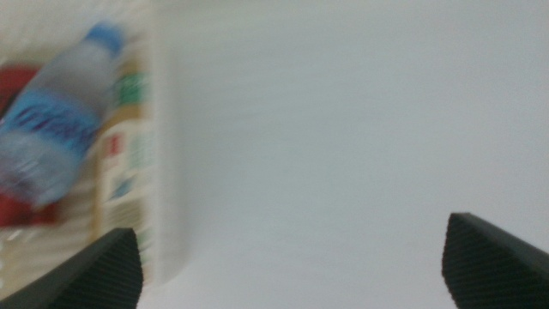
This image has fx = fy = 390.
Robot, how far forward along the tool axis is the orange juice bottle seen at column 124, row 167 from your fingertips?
The forward offset of the orange juice bottle seen at column 124, row 167 from the gripper's fingertips along the tool axis is 217 millimeters.

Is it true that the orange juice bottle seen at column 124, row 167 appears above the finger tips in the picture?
Yes.

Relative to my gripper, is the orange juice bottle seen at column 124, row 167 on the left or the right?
With respect to the fingers, the orange juice bottle seen at column 124, row 167 is located on the left.

